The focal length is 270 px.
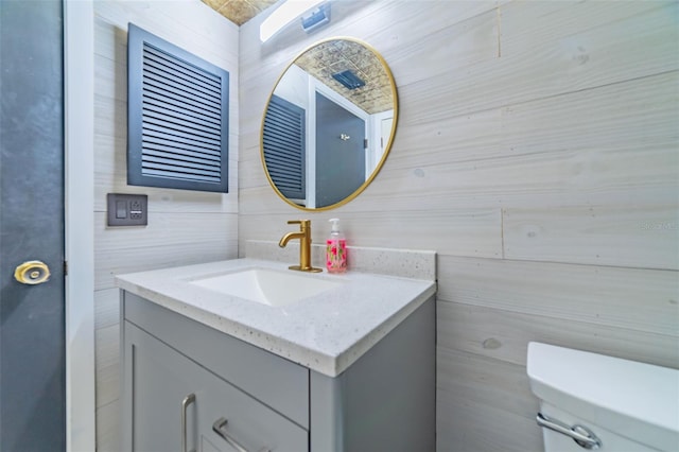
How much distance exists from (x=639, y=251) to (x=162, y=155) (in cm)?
139

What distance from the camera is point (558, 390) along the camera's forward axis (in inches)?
18.6

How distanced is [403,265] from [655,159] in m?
0.58

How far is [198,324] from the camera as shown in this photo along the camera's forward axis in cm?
58

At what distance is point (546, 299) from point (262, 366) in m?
0.65

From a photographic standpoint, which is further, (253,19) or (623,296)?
(253,19)

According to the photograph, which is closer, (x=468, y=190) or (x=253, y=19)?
(x=468, y=190)

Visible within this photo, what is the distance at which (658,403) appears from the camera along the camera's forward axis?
43 centimetres

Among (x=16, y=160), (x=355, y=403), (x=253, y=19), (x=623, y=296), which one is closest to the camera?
(x=355, y=403)

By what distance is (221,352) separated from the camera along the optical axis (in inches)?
20.9

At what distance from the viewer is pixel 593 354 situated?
568 millimetres

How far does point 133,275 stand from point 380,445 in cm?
87

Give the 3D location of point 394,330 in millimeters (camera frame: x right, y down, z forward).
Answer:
(110, 211, 545)

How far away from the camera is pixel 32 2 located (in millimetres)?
779

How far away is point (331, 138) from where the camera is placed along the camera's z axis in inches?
39.8

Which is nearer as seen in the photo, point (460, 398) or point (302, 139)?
point (460, 398)

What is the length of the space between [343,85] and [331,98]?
0.06 m

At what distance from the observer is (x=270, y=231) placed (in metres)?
1.18

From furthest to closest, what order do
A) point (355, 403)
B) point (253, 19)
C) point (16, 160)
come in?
point (253, 19) > point (16, 160) > point (355, 403)

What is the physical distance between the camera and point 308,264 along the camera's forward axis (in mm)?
967

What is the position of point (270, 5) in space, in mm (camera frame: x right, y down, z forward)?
(-310, -982, 1203)

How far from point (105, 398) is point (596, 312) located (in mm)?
1444

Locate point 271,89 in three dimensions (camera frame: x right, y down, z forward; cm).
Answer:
(-30, -60, 119)
